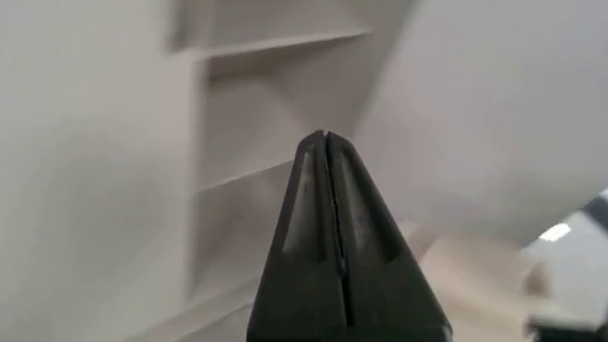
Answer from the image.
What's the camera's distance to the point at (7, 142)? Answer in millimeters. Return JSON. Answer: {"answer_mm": 203}
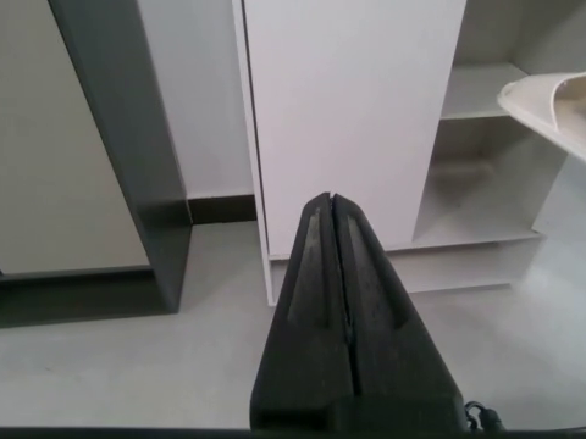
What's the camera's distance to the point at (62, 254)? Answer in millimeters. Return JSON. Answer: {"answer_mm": 629}
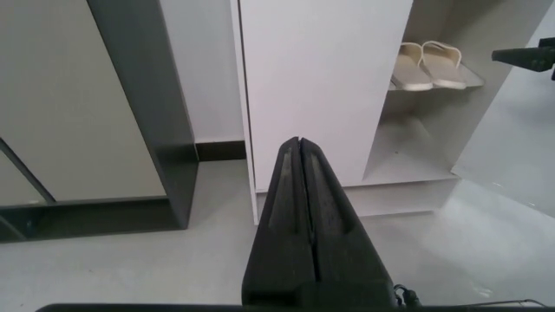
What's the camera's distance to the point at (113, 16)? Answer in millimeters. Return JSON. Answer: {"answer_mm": 408}
